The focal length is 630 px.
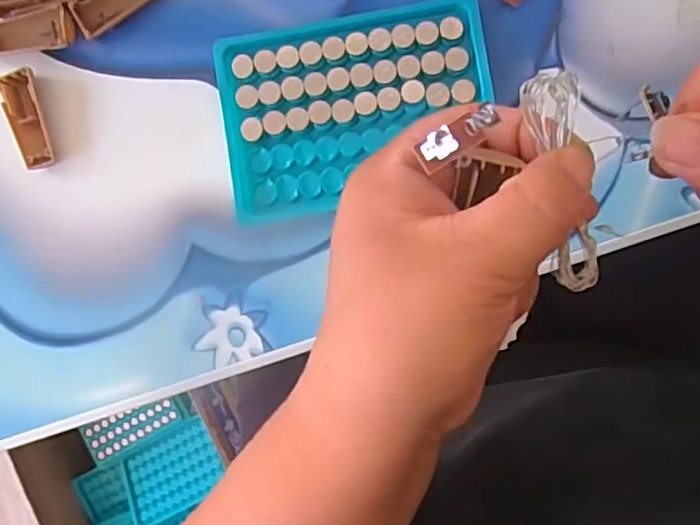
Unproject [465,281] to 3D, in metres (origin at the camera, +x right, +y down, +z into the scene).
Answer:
(0.031, 0.005, 0.172)

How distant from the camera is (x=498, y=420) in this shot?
0.28 meters

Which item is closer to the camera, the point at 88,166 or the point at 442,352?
the point at 442,352

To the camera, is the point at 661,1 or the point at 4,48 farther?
the point at 4,48

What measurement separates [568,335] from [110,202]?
1.040 feet

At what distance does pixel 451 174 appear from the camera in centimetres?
19.8

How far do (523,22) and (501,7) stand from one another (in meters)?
0.01

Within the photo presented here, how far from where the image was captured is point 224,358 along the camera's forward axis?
323mm

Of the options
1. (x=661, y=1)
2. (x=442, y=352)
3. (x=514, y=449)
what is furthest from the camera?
(x=661, y=1)

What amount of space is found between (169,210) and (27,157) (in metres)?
0.08

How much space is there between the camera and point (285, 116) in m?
0.31

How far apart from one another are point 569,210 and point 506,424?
133 mm

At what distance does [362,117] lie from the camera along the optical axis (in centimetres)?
30.6

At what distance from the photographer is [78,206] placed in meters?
0.33

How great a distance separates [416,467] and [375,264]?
68mm

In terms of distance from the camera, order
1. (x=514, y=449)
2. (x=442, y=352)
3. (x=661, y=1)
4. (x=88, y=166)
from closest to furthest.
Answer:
(x=442, y=352) → (x=514, y=449) → (x=661, y=1) → (x=88, y=166)

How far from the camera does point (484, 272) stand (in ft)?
0.56

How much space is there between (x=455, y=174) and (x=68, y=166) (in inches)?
8.67

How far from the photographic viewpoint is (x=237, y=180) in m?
0.31

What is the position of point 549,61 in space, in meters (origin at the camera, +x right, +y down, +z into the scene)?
(0.098, -0.098, 0.302)

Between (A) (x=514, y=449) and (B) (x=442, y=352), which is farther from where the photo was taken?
(A) (x=514, y=449)

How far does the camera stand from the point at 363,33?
301 mm

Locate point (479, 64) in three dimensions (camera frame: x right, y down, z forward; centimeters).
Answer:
(6.2, -9.6, 29.9)
